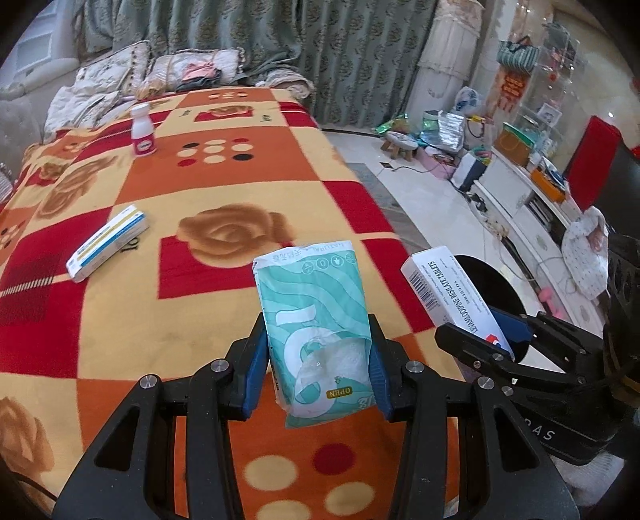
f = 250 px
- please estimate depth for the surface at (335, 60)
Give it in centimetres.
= 153.4
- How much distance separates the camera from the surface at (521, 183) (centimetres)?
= 113.1
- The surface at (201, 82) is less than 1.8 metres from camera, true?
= Yes
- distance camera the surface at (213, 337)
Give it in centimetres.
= 19.8
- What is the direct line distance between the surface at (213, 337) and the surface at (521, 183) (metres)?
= 1.789
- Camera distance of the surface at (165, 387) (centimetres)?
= 6.6
